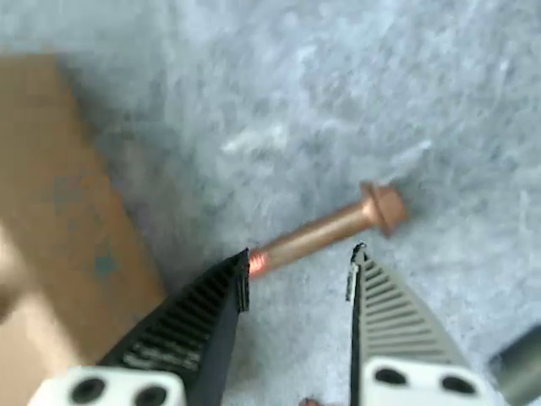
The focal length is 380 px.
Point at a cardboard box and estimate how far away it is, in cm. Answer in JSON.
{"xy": [79, 278], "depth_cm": 10.1}
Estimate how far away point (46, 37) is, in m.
0.114
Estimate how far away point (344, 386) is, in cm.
16.2
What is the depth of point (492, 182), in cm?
12.3
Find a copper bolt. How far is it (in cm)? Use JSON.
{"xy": [382, 209], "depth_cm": 11.4}
